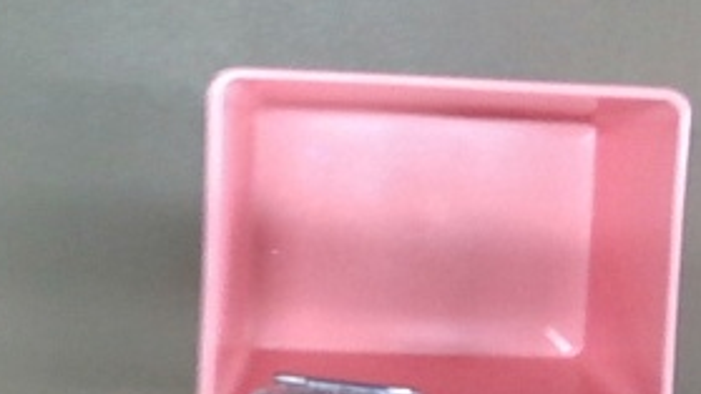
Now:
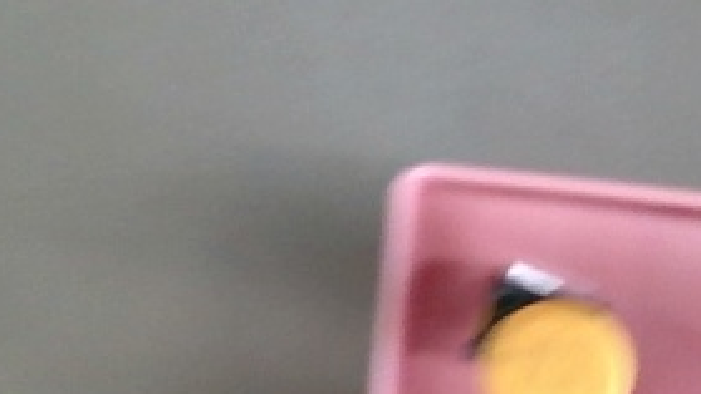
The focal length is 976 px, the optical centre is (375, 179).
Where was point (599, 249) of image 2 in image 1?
[401, 154]
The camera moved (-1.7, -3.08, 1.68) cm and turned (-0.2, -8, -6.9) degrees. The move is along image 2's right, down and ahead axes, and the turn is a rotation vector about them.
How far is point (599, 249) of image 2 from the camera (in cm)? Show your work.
Match in image 1: (401, 154)
Lens distortion: small
Corrected for the turn = (401, 154) rotated by (0.2, 8, 6.9) degrees = (542, 162)
Disparity in y = 162 - 249 = -87 px
Pixels from centre = 162 - 179 = -17 px
Depth = (focal length × move down - pixels from centre × move ahead) / disparity = (976 × (-3.08) - (-17) × 1.68) / (-87) = (-3006.08 - (-28.56)) / (-87) = -2977.52 / (-87) = 34.2 cm
